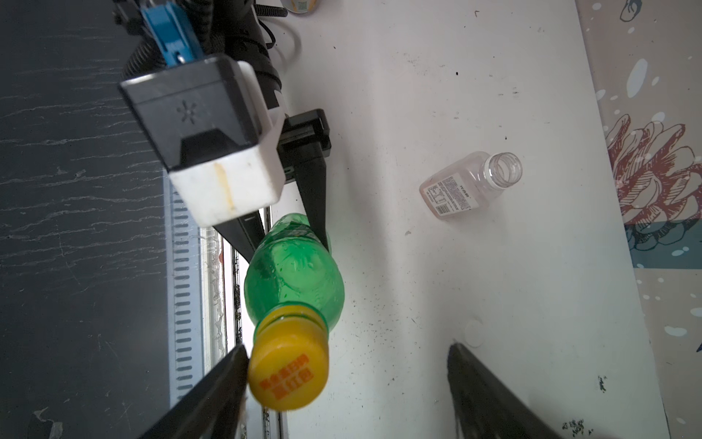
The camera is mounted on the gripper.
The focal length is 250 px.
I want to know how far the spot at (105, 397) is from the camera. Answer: Roughly 0.301 metres
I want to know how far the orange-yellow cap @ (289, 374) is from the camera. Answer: Roughly 0.087 metres
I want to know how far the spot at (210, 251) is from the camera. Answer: Roughly 0.346 metres
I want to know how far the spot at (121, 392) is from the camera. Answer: Roughly 0.306 metres
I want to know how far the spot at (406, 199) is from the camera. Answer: Roughly 0.417 metres
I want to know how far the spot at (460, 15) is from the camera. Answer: Roughly 0.488 metres
